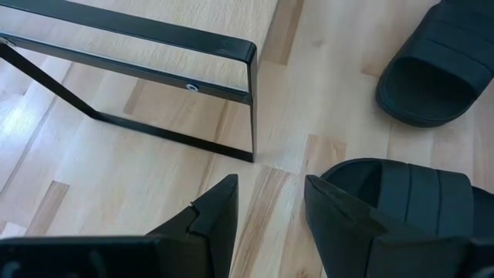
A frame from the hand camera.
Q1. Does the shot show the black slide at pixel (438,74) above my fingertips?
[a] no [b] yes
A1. b

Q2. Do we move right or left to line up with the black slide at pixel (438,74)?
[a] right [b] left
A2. a

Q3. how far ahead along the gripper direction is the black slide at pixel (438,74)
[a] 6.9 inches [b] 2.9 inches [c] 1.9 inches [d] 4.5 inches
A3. a

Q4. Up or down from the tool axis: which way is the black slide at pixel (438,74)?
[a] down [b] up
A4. b

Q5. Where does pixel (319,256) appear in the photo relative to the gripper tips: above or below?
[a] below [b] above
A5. a

